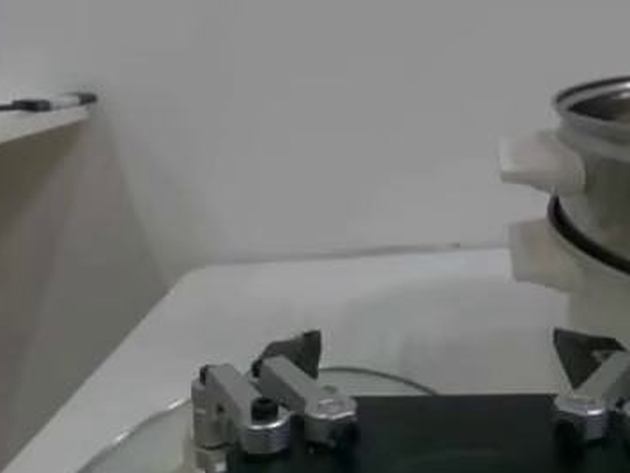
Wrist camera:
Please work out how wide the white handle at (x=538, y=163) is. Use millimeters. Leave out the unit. 46
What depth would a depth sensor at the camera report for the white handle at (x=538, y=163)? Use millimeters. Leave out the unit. 323
